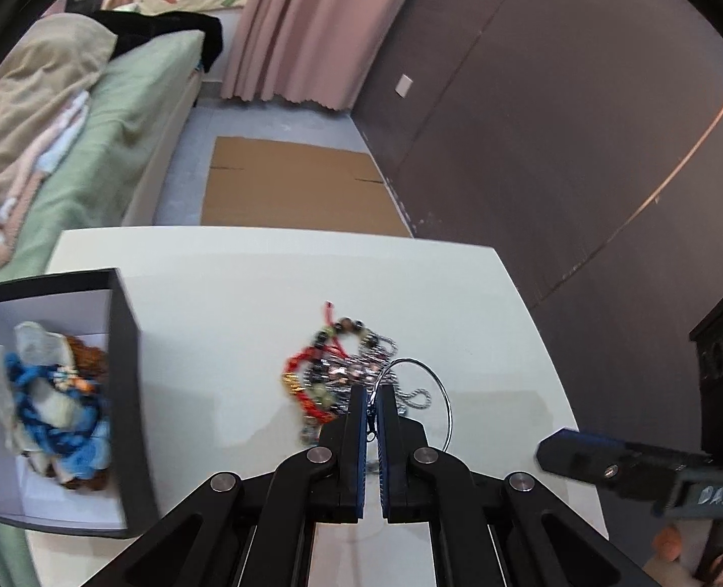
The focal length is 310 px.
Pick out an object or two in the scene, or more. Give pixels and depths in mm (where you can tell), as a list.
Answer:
- box [124,395]: 103 mm
- hoop [446,401]

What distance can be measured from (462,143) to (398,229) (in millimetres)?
371

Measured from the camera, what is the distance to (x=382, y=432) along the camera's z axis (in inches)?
3.52

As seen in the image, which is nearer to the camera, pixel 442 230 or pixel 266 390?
pixel 266 390

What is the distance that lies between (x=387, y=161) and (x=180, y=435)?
125.9cm

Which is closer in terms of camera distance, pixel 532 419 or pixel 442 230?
pixel 532 419

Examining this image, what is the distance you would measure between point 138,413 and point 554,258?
0.723 m

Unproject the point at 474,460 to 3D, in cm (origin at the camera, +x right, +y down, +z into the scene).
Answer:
(7.9, 11.5, 18.3)

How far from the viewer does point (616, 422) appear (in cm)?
41.6

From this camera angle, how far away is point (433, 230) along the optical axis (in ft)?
3.163

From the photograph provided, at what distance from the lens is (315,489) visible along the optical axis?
67mm

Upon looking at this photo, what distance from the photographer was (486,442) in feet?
0.638

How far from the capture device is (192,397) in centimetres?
14.7

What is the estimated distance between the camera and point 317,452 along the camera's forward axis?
7.7 cm

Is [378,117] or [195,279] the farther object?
[378,117]

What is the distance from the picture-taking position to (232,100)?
1.270 meters

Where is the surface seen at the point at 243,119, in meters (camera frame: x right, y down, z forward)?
(-0.536, -0.795, 1.176)

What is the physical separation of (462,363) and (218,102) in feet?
5.345
